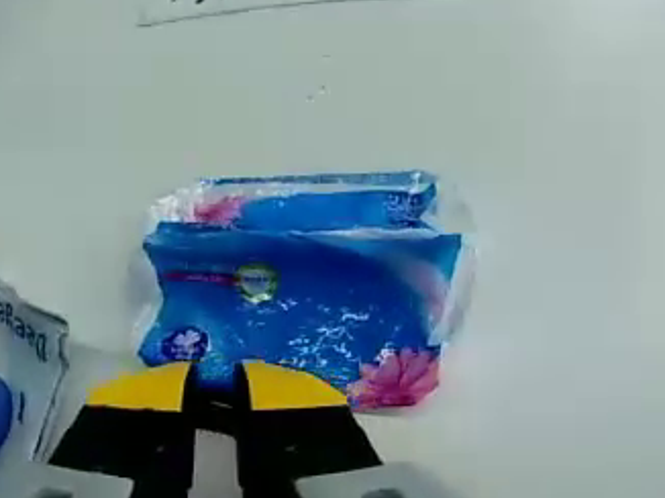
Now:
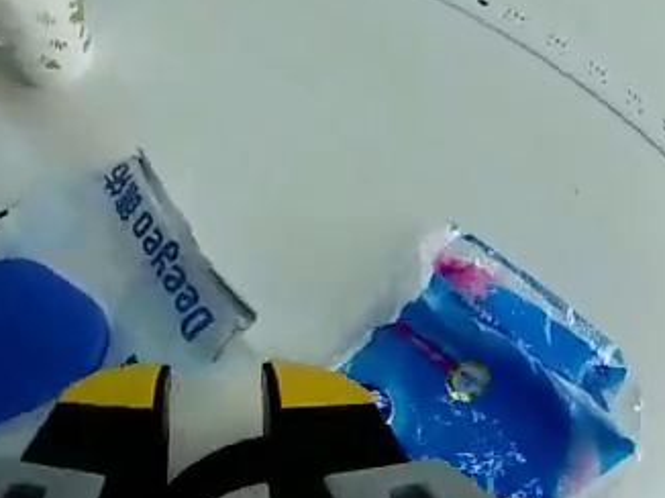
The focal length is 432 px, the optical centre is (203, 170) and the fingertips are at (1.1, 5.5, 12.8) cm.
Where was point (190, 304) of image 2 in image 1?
[33, 337]
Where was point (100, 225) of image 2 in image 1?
out of view
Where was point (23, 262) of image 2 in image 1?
out of view
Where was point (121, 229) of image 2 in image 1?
out of view
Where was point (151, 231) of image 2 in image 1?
out of view
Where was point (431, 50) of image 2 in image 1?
[162, 66]
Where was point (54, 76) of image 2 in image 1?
out of view
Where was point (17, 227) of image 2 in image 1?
out of view
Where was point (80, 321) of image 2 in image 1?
out of view
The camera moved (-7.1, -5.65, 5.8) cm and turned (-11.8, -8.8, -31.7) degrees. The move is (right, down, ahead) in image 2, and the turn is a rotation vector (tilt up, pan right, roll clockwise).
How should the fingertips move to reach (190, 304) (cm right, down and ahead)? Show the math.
Same point in image 1: (33, 337)
Lens distortion: large, but it has little effect on this depth
Corrected for the turn = (33, 337) rotated by (11.8, 8.8, 31.7) degrees = (74, 154)
Disparity in y = 154 - 304 = -150 px
Pixels from centre = 154 - 170 = -16 px
Depth = (focal length × move down - pixels from centre × move ahead) / disparity = (432 × (-5.65) - (-16) × 5.8) / (-150) = (-2440.8 - (-92.8)) / (-150) = -2348 / (-150) = 15.7 cm
Right of the camera = (x - centre x) × depth / focal length = (190 - 203) × 15.7 / 432 = -0.5 cm
Down from the camera = (y - centre y) × depth / focal length = (304 - 170) × 15.7 / 432 = 4.9 cm
From the fingertips = (right, down, depth) - fingertips = (-0.5, 4.9, 15.7) - (1.1, 5.5, 12.8) = (-1.6, -0.6, 2.9) cm
Would closing now pinch that exact spot? no
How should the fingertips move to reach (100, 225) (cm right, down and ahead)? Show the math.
Same point in image 1: out of view, so can't triangulate
Depth ≈ 19.7 cm
Right of the camera = (x - centre x) × depth / focal length = (100 - 203) × 19.7 / 432 = -4.7 cm
Down from the camera = (y - centre y) × depth / focal length = (225 - 170) × 19.7 / 432 = 2.5 cm
From the fingertips = (right, down, depth) - fingertips = (-4.7, 2.5, 19.7) - (1.1, 5.5, 12.8) = (-5.8, -3.0, 6.9) cm
Would closing now pinch that exact spot? no
